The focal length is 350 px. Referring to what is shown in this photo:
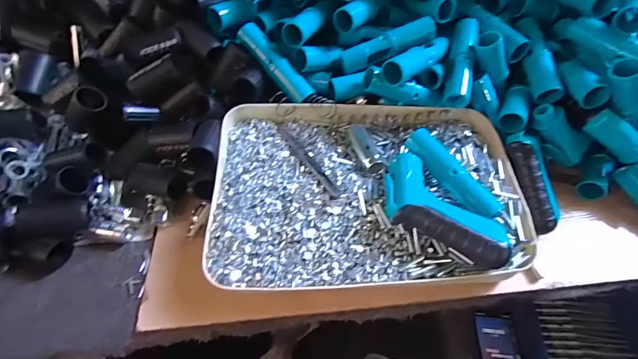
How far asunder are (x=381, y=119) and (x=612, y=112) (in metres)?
0.26

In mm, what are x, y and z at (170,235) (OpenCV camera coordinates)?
(-170, 64, 402)

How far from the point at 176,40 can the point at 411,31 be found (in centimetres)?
29.2

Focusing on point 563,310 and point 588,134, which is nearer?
point 588,134

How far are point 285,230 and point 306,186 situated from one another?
0.06m

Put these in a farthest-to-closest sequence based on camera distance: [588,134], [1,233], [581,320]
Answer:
[581,320], [588,134], [1,233]

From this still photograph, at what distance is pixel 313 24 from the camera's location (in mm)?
432

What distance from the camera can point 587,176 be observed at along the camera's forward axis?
0.43 metres

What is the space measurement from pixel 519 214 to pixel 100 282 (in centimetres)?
45.0

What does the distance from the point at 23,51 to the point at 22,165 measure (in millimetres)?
220

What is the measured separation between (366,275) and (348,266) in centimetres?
1.8

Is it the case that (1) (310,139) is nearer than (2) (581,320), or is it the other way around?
(1) (310,139)

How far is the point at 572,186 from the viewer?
1.435 ft

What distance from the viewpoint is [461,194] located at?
35.3 cm

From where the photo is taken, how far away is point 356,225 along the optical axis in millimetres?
353

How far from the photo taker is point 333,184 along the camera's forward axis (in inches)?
14.77

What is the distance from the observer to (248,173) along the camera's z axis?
1.283 ft

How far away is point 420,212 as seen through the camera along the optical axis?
0.32 metres

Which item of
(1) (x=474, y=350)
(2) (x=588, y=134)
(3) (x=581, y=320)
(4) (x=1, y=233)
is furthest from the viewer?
(1) (x=474, y=350)

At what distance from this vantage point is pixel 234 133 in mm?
425

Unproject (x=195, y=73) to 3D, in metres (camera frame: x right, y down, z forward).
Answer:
(-0.158, -0.135, 0.445)

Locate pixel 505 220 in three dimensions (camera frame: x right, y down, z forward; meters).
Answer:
(0.194, 0.043, 0.364)

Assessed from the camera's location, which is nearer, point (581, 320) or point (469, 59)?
point (469, 59)
